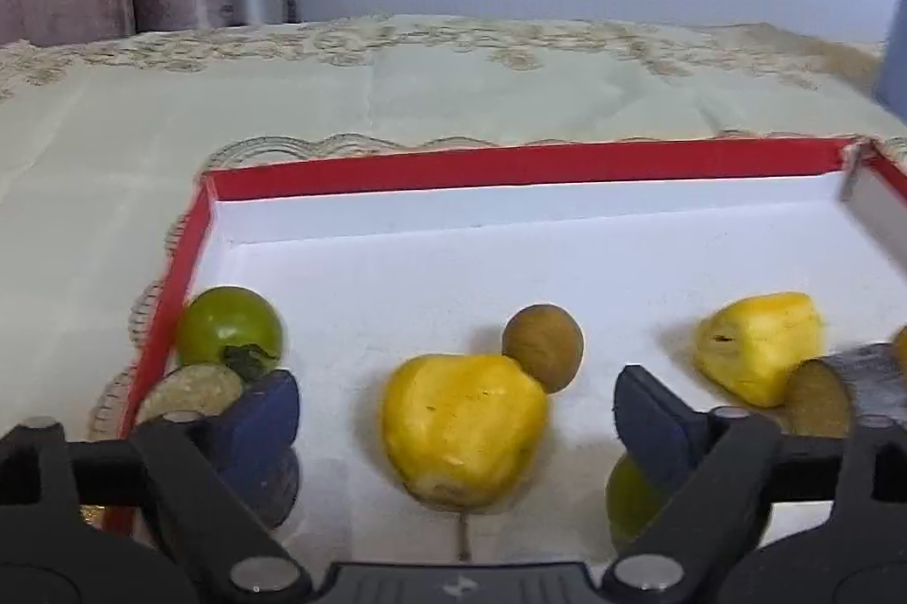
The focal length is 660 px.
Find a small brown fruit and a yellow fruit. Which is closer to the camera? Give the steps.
Small brown fruit: pixel (544, 339), depth ≈ 18.5 cm
Yellow fruit: pixel (461, 422), depth ≈ 16.2 cm
Depths: 16.2 < 18.5
Closer to the camera: yellow fruit
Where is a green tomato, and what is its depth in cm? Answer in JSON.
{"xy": [228, 327], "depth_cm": 18.2}
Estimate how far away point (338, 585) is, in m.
0.060
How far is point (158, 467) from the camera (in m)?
0.078
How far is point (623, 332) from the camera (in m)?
0.226
